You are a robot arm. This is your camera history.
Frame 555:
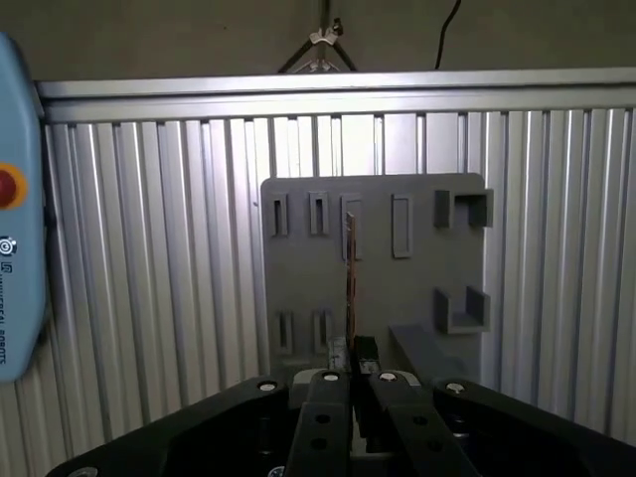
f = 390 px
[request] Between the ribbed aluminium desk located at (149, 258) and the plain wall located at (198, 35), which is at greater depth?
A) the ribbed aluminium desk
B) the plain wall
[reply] B
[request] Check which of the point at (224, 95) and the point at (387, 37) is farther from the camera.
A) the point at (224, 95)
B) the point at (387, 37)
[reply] B
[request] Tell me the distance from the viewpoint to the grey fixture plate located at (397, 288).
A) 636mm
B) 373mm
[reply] B
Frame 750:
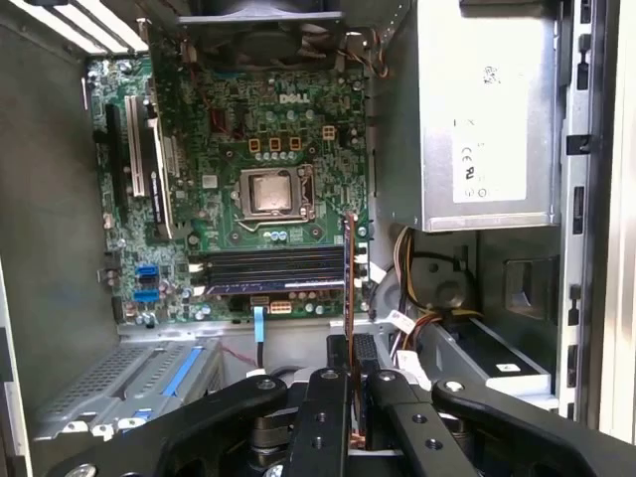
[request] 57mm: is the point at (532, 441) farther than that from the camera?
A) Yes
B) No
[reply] A
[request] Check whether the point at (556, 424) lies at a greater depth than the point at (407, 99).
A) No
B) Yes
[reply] A
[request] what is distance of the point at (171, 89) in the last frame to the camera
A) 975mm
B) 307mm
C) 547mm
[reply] B
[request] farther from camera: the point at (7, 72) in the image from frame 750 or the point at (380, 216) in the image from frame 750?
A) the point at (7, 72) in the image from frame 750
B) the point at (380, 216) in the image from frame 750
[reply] B
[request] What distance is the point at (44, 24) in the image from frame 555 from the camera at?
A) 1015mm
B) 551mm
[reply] A
